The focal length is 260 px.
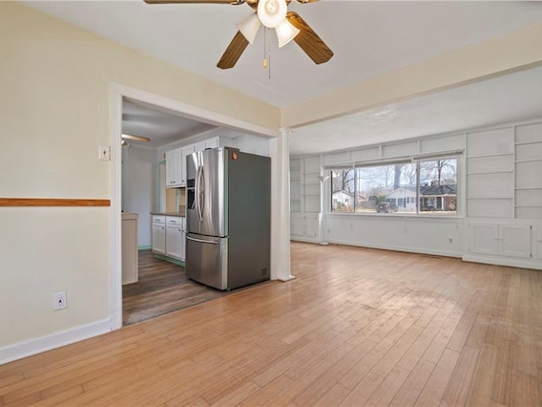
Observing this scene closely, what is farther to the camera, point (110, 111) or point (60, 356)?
point (110, 111)

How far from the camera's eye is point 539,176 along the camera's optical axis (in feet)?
14.9

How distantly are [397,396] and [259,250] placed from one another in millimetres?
2289

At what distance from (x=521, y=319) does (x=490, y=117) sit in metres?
3.44

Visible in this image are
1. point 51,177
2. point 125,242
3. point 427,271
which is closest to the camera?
point 51,177

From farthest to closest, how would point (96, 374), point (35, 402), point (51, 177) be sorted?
point (51, 177), point (96, 374), point (35, 402)

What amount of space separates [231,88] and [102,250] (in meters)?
2.26

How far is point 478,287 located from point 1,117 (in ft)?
17.3

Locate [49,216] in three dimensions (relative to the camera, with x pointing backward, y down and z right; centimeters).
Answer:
(-188, 10, -168)

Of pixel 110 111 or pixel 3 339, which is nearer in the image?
pixel 3 339

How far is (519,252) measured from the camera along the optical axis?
4.64m

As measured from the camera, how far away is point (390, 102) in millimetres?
2820

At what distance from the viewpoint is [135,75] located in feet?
7.61

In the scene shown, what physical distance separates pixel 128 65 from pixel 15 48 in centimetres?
75

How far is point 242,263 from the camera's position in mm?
3337

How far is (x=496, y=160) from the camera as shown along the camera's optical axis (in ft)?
16.1

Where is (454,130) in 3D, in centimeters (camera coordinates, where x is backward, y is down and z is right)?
(-518, -144, 362)

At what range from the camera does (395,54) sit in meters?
2.45

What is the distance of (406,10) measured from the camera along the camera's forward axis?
75.0 inches

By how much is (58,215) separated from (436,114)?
5.03m

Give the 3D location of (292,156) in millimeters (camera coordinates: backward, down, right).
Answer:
(-7973, -1471, 658)

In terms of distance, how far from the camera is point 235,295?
121 inches

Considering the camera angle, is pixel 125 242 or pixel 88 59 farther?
pixel 125 242
